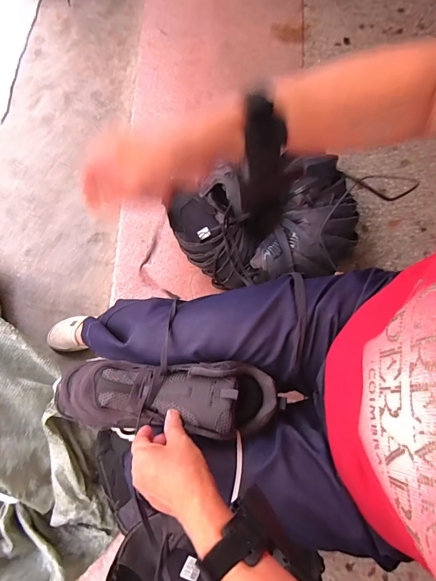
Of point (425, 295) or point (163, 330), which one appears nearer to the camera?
point (425, 295)

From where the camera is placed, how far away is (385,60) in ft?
0.90

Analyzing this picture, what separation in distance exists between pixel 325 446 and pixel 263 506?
12.1cm

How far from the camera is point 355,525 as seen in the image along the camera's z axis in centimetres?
40.0

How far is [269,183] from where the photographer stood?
72.3cm

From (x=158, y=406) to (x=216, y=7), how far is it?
1265mm

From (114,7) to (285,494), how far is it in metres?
1.42

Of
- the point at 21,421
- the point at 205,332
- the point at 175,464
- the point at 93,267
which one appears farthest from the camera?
the point at 93,267

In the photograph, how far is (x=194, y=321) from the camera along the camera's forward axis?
0.47 meters

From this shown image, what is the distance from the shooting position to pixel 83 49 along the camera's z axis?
1.12 m

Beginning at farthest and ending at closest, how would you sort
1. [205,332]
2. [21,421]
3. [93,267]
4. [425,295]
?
[93,267]
[21,421]
[205,332]
[425,295]

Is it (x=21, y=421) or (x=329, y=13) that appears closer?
(x=21, y=421)

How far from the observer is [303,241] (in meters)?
0.78

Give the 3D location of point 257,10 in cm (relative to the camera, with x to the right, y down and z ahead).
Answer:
(12.6, -89.2, 113.6)

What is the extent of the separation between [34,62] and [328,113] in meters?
1.23

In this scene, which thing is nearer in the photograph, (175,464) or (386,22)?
(175,464)

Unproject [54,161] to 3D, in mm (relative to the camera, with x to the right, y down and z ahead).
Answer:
(-479, -377, 1047)

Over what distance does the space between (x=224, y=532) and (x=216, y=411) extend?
13.3 cm

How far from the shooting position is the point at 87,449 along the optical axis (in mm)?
763

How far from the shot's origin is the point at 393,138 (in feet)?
1.00

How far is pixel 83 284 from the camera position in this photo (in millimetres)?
950

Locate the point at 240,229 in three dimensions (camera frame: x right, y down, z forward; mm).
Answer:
(51, -135, 796)

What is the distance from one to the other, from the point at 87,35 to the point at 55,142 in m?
0.39
